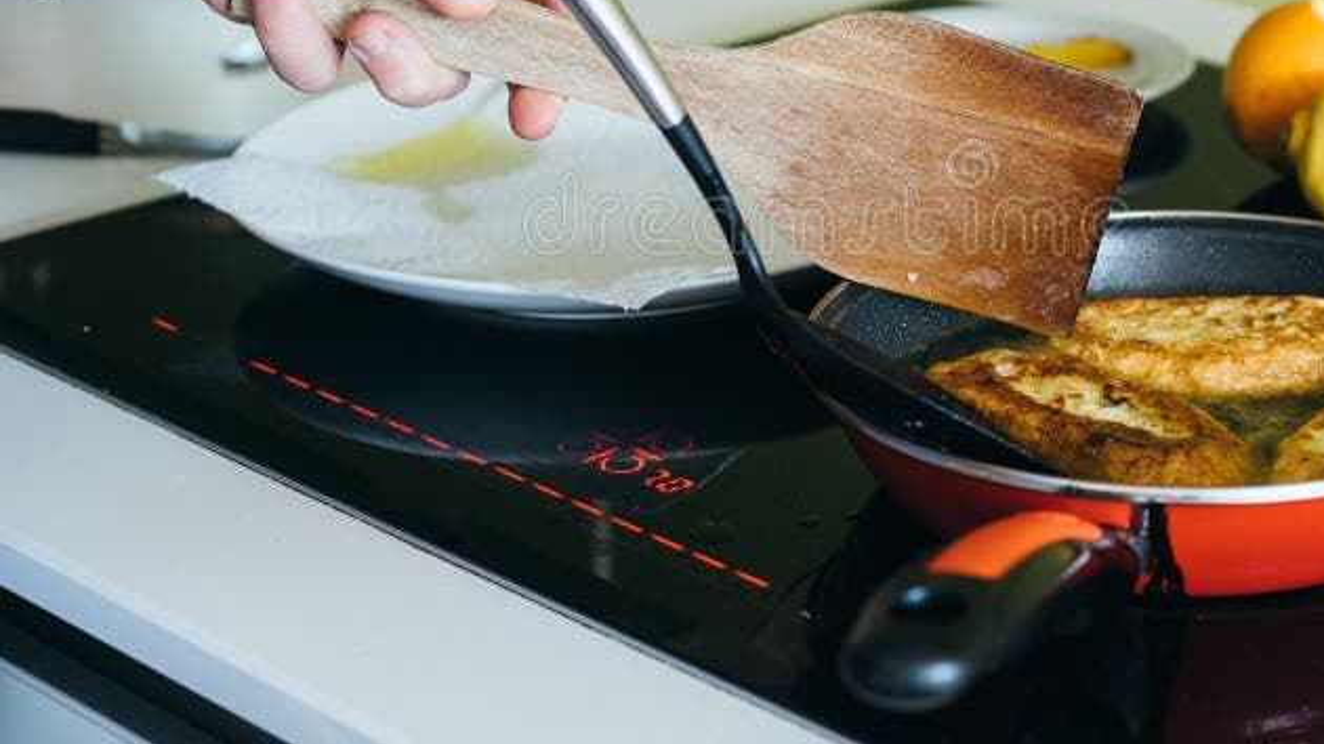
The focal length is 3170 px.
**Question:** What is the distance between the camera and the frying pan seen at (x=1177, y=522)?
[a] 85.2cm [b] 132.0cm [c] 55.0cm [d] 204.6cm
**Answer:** [a] 85.2cm

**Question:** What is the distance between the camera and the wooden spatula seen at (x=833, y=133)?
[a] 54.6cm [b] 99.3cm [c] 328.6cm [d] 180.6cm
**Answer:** [b] 99.3cm

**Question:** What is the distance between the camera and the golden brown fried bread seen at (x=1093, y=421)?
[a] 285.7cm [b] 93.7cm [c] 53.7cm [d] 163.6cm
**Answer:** [b] 93.7cm

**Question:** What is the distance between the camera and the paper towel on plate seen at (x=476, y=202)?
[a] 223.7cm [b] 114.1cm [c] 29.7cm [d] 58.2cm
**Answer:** [b] 114.1cm

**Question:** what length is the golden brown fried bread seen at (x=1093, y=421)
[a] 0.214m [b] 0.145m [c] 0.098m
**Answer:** [c] 0.098m

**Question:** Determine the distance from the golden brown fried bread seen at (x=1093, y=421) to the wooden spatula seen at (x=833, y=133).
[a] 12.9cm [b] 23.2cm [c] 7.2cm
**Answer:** [a] 12.9cm

